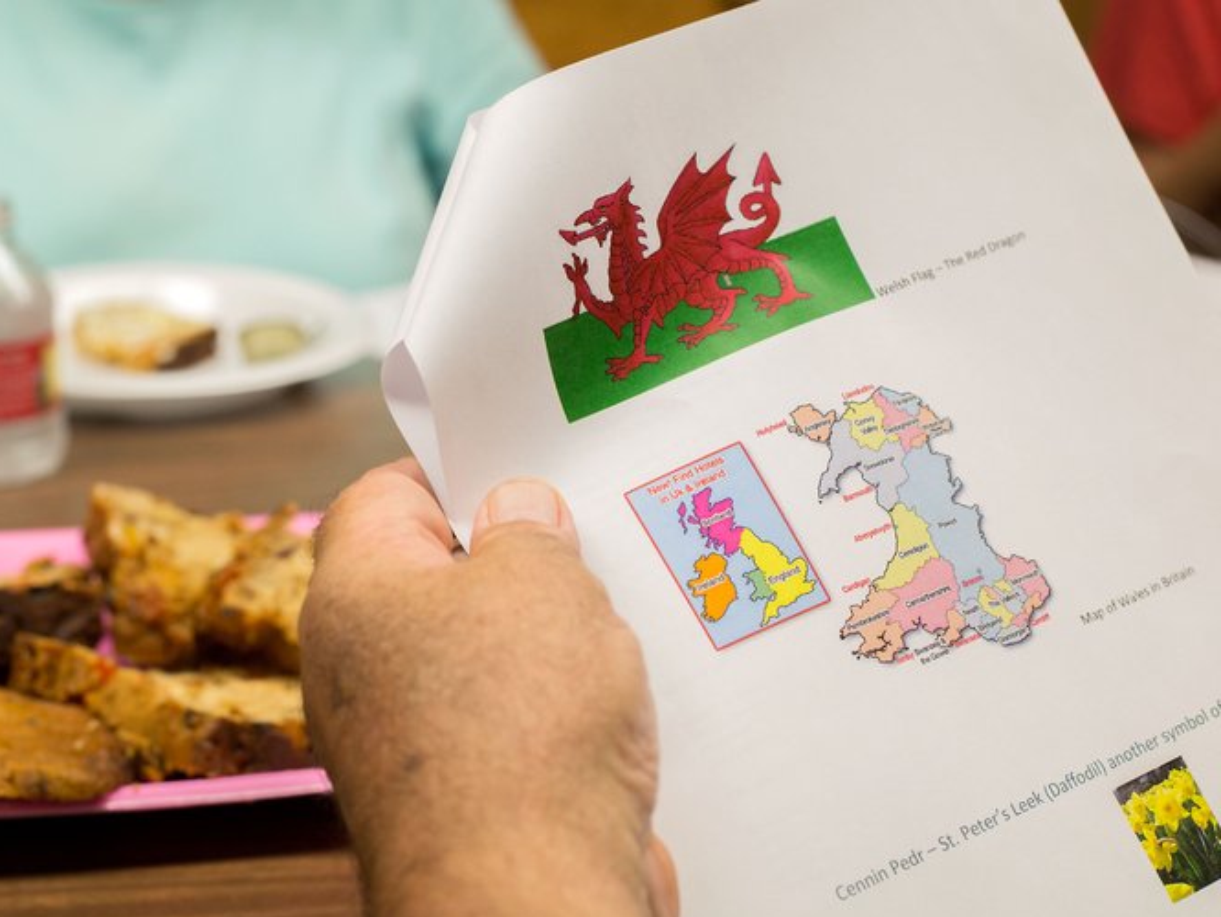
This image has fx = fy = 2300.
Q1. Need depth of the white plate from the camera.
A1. 5.0 feet

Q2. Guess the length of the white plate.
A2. 0.7 feet

